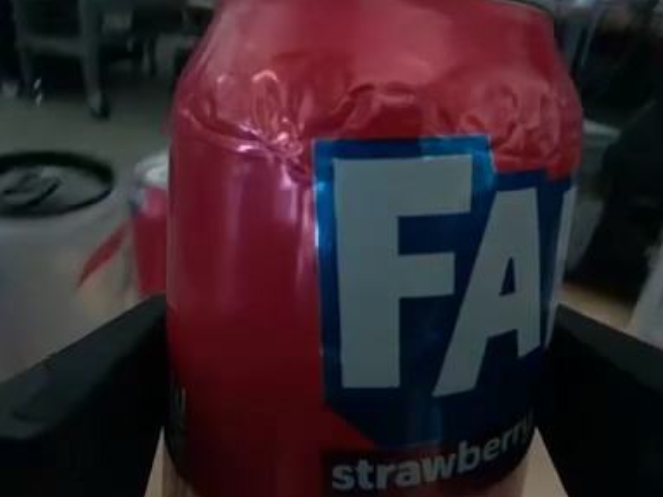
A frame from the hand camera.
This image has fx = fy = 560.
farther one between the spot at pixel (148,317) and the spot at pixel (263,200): the spot at pixel (148,317)
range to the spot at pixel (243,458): 77mm
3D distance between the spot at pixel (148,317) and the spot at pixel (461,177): 54mm
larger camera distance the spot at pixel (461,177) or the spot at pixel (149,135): the spot at pixel (149,135)
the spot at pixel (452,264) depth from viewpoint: 69mm
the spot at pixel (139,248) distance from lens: 296mm
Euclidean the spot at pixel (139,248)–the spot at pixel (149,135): 3255mm
